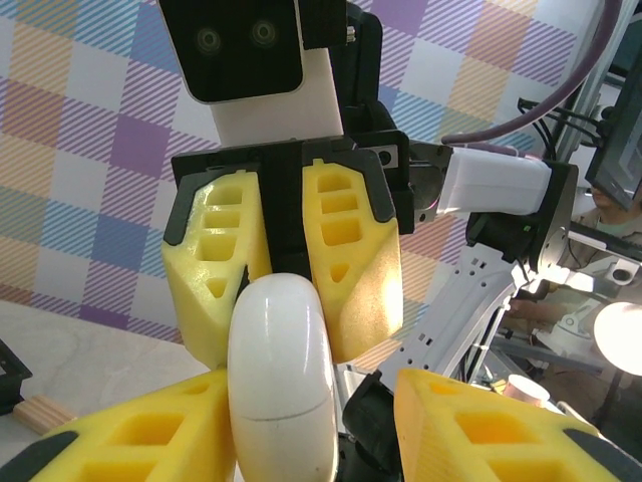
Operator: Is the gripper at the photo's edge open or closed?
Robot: Partly open
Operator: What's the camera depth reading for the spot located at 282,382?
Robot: 7 centimetres
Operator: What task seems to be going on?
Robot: A glossy white rounded object seems to be getting passed between two robot grippers.
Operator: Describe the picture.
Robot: Two grippers with yellow fingers meet around a glossy white rounded object, above a colourful checkered cloth, with robot arm parts and a bright lamp to the right.
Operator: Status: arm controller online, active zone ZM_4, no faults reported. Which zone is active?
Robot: The active zone is ZM_4.
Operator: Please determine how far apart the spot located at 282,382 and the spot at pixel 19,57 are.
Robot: 80 centimetres
